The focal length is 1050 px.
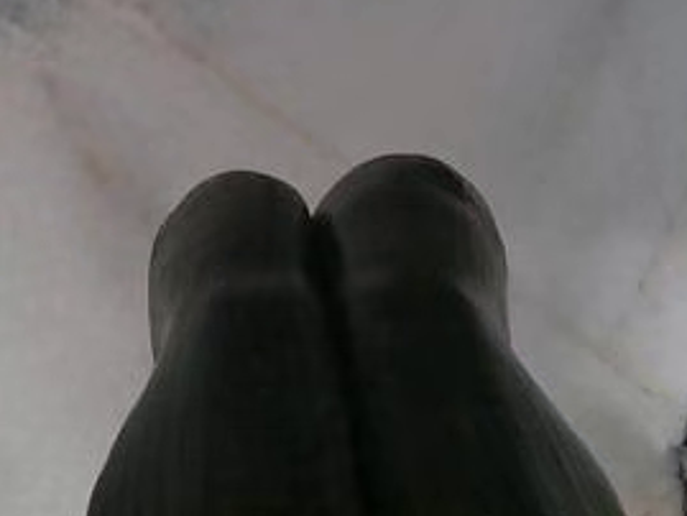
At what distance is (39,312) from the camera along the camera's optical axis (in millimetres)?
599

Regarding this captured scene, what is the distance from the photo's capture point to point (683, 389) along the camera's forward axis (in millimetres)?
619

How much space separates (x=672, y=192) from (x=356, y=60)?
19.9 cm

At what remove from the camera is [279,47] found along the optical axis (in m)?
0.61

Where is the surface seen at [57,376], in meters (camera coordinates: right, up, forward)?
(-0.166, -0.069, 0.596)

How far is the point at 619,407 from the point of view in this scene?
618mm

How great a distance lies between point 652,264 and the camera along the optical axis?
0.62 metres

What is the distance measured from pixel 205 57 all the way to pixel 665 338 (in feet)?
1.02

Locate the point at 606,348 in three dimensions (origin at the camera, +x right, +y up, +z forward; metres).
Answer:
(0.149, -0.051, 0.620)

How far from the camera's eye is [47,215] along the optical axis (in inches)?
23.76

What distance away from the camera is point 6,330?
598mm

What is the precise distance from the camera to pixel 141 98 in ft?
1.99

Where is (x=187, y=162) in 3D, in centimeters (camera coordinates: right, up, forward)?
(-9.2, 5.6, 60.3)

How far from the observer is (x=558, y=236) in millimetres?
621
